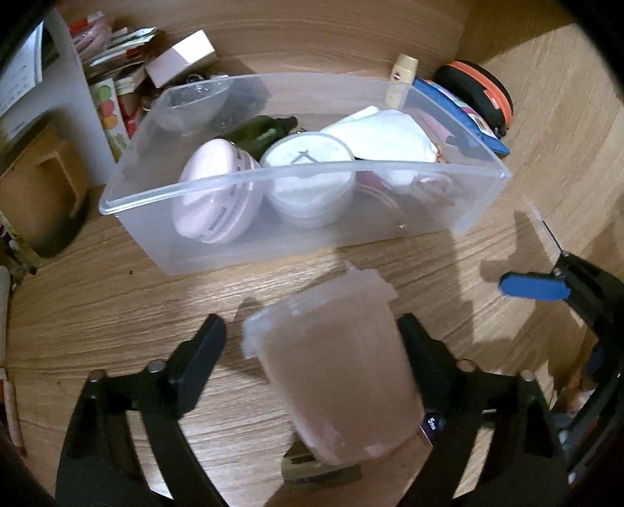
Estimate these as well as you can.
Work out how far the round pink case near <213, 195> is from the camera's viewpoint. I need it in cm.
9.4

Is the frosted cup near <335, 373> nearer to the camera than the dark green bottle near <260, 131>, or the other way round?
frosted cup

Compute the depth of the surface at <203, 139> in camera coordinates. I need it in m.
0.221

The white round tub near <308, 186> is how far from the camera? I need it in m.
0.106

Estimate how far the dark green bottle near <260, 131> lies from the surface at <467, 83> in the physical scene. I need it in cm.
33.9

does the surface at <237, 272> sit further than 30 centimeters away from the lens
No

